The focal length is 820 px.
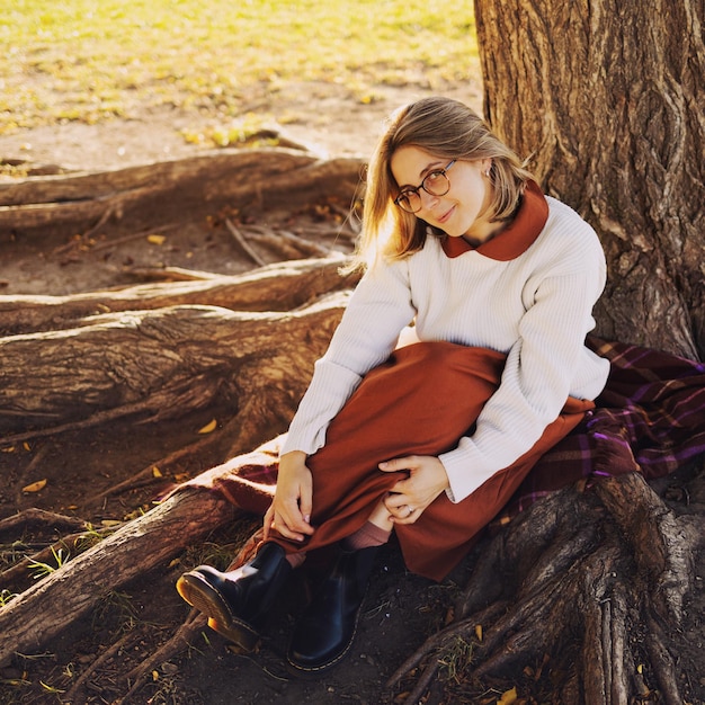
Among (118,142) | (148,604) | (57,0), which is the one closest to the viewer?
(148,604)

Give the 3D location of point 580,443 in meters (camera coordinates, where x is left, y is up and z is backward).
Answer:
(-0.78, -0.31, -2.80)

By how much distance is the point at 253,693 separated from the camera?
2.59 m

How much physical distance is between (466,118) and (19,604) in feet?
7.08

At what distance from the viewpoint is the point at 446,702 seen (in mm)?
2533

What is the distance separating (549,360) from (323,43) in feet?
27.6

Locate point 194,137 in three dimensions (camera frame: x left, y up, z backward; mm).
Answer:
(1376, 1866, -7137)

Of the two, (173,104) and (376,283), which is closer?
(376,283)

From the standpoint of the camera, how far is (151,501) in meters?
3.44

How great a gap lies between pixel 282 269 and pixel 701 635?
2.72 metres

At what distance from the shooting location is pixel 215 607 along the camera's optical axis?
2.47 metres

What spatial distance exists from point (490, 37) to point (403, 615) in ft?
7.51

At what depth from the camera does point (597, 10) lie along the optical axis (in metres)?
3.03

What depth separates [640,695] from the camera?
2324mm

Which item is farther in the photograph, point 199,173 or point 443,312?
point 199,173

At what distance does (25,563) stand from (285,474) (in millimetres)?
1122

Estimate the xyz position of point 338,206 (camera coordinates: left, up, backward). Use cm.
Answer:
(10, 105, -589)

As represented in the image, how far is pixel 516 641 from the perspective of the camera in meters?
2.55

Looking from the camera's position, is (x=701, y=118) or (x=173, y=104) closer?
(x=701, y=118)

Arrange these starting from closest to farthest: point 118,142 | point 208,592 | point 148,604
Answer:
point 208,592 < point 148,604 < point 118,142

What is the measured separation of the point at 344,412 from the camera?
2.73 metres

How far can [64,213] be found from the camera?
5379 mm

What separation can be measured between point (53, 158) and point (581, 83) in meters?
4.91
